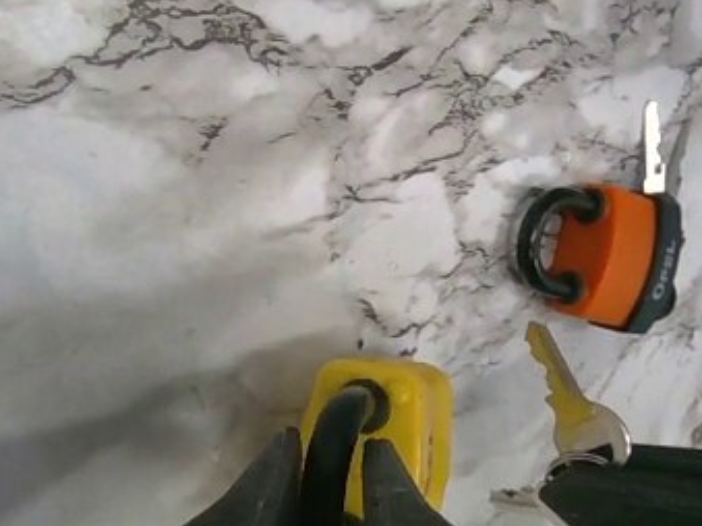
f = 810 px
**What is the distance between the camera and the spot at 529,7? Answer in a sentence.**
Relative to the camera, the spot at 529,7 sits at a depth of 8.9 inches.

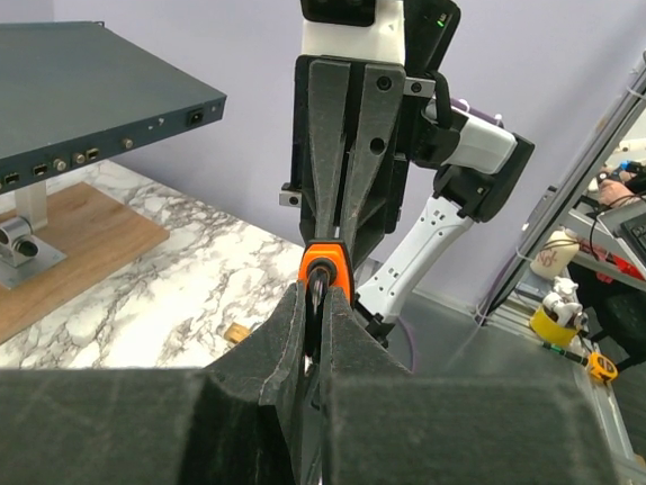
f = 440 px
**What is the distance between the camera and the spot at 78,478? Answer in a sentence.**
Relative to the camera, the spot at 78,478 sits at a depth of 1.2 inches.

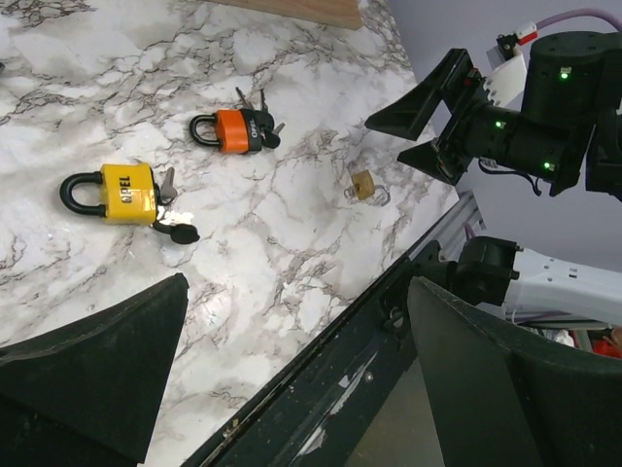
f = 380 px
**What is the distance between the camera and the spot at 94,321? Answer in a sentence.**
Relative to the camera, the spot at 94,321 sits at a depth of 3.8 inches.

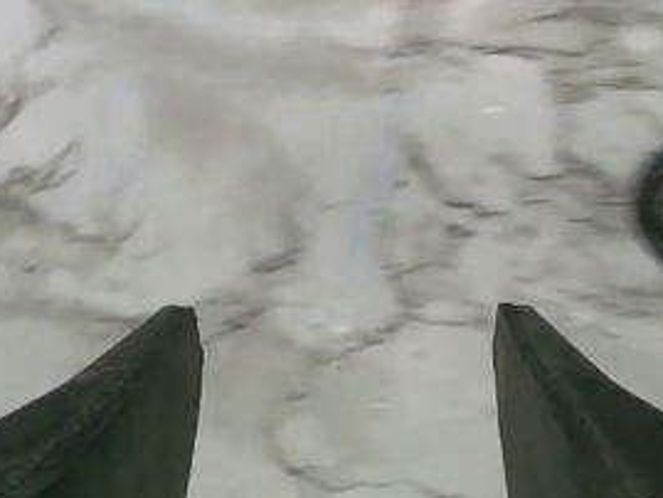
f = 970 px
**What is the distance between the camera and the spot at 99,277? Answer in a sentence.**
Relative to the camera, the spot at 99,277 sits at a depth of 11.7 inches.

